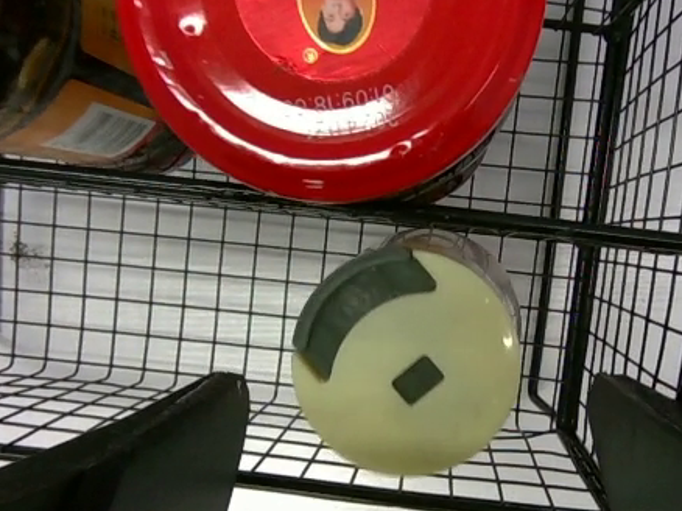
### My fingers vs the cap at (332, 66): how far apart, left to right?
left 1.2 cm

